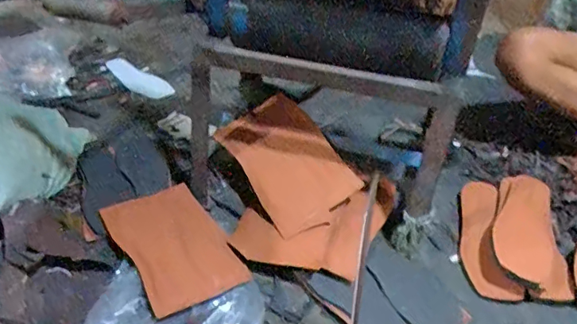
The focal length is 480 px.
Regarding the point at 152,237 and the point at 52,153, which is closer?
the point at 152,237

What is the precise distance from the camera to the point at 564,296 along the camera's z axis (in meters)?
0.73

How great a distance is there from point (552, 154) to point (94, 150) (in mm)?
955

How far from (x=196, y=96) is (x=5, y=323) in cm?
50.0

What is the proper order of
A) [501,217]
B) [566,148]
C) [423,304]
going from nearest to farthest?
[423,304], [501,217], [566,148]

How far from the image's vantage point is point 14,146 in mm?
838

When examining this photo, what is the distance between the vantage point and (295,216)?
80.3 cm

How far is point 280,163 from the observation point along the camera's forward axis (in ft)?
2.83

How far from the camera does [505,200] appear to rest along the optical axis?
847 millimetres

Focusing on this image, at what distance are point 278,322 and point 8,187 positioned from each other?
0.52 metres

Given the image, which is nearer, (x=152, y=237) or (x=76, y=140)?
(x=152, y=237)

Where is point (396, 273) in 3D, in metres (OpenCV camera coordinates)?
(0.174, 0.179, 0.770)

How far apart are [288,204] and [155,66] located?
631 millimetres

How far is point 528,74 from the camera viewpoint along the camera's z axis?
926mm

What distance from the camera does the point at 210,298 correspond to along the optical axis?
72.8cm

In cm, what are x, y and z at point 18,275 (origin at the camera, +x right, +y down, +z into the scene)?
(-40.1, 16.8, 71.3)

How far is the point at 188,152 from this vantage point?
3.099 ft

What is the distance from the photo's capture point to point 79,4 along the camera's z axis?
142.4 cm

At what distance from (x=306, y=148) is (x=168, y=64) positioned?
1.666 feet

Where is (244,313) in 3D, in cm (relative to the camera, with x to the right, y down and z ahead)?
(-6.7, 22.8, 72.4)

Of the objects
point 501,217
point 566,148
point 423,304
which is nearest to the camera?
point 423,304

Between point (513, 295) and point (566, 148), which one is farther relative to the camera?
point (566, 148)

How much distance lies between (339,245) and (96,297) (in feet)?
1.26
